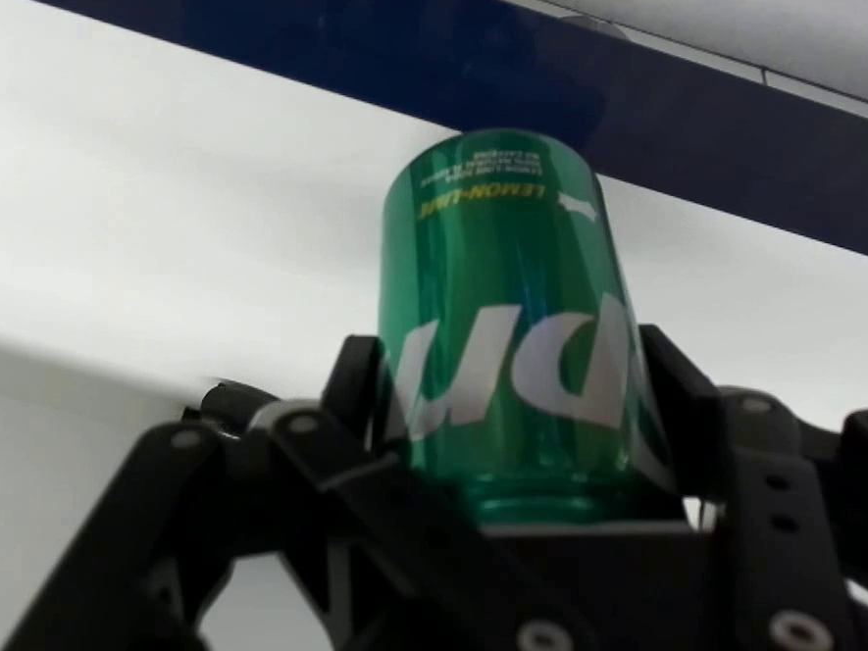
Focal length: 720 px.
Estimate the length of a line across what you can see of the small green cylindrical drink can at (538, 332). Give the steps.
True size ≈ 4.9 cm
Edges: (392, 368), (629, 310)
Size in pixels = sqrt((629 - 392)^2 + (368 - 310)^2) = 244 px
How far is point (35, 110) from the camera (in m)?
0.242
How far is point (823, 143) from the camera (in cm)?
25.5
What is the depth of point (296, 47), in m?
0.220
